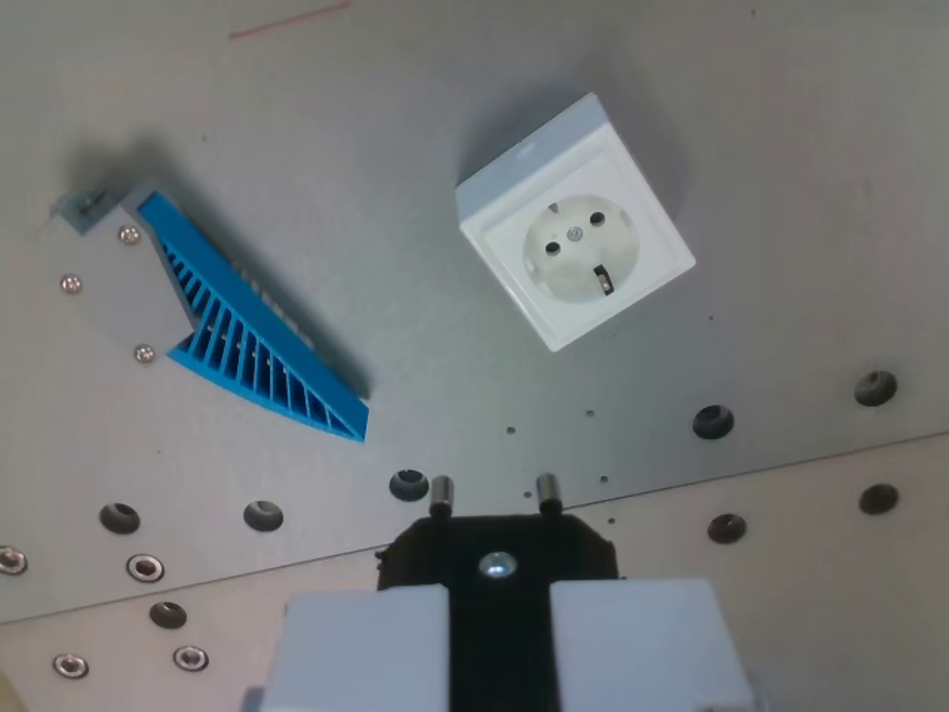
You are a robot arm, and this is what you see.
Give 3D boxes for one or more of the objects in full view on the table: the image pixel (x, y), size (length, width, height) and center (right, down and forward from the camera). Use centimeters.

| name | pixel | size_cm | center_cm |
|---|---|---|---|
| white power socket | [565, 220] | [6.1, 5.9, 4.8] | [3.4, -5.0, 32.9] |
| blue plastic finned part | [239, 344] | [11.6, 3.5, 3.4] | [-9.1, -0.9, 35.8] |

